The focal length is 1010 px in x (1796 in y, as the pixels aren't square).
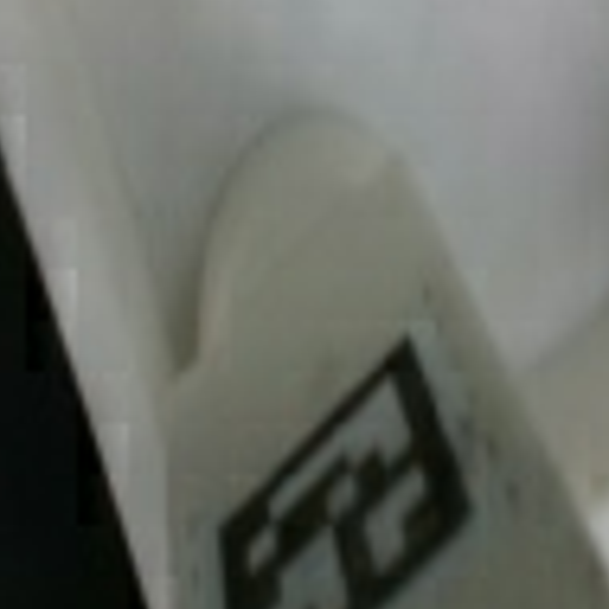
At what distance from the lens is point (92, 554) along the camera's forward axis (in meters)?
0.150

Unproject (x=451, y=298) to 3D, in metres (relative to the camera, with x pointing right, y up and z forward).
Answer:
(0.014, 0.000, 0.094)

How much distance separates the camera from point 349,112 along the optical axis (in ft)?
0.463

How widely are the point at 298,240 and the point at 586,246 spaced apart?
2.02 inches

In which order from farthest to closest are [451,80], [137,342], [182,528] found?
[451,80] > [137,342] > [182,528]

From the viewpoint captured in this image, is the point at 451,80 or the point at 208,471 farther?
the point at 451,80

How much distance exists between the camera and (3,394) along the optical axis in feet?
0.472

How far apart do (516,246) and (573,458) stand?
0.021m

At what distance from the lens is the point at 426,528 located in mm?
77

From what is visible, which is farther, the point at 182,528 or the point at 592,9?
the point at 592,9

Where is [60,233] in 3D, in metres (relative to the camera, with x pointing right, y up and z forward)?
(-0.027, 0.004, 0.114)

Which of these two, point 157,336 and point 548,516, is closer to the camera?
point 548,516

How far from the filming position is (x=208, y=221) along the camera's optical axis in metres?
0.142

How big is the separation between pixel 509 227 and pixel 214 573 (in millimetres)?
71

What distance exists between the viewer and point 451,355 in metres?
0.089

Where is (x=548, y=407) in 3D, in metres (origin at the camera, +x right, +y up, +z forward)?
(0.035, -0.008, 0.145)

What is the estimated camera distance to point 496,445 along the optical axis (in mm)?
78

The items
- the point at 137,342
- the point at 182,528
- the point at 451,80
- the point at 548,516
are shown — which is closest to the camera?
the point at 548,516

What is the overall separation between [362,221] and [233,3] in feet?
0.109

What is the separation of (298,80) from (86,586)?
53 mm

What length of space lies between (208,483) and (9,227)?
52 mm

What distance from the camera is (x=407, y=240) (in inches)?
4.12

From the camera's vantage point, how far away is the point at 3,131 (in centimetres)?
11.0
